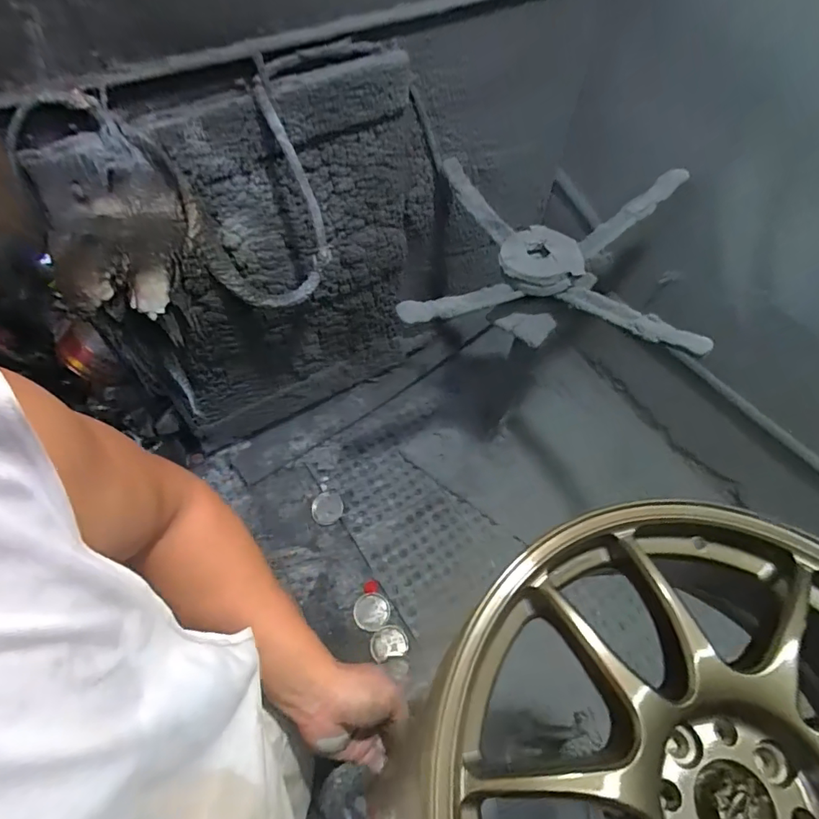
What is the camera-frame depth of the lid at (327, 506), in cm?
151.8
